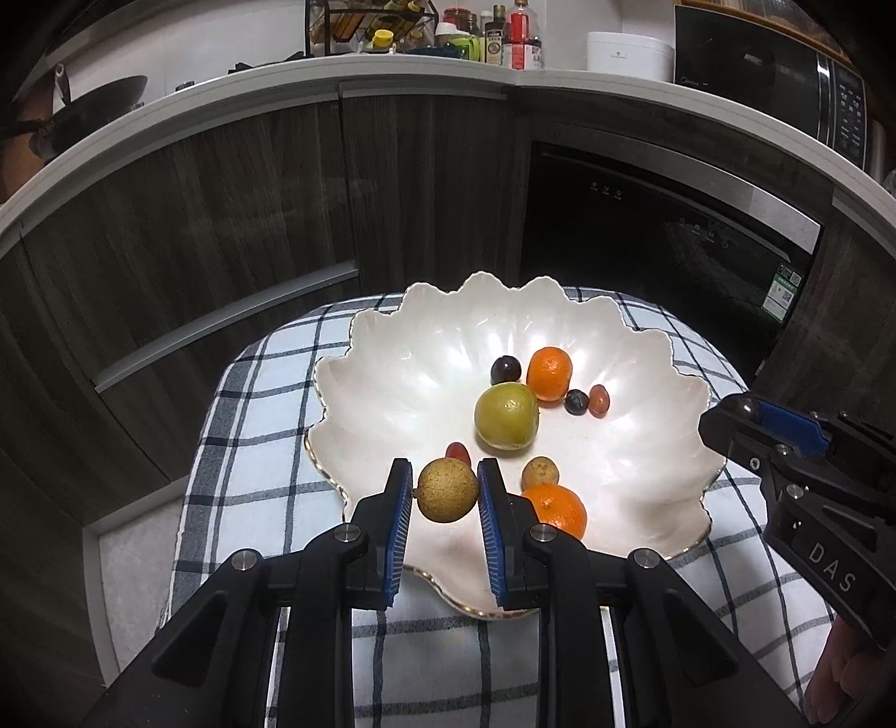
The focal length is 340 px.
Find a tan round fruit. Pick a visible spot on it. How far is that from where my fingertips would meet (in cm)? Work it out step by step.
Where the fingertips would meet: at (443, 471), depth ≈ 13.1 cm
Tan round fruit: at (446, 491), depth ≈ 10.9 cm
Forward = object depth - fingertip depth = 10.9 - 13.1 = -2.2 cm
Right of the fingertips ≈ 0.1 cm
Down from the fingertips ≈ 0.1 cm
Distance = √(forward² + right² + down²) = √((-2.2)² + 0.1² + 0.1²) = 2.2 cm
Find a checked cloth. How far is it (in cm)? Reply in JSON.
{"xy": [430, 666], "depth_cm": 14.6}
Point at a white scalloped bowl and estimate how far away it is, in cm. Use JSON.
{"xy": [402, 392], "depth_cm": 27.8}
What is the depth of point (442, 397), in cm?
29.0
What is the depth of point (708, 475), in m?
0.17
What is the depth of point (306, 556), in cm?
6.5
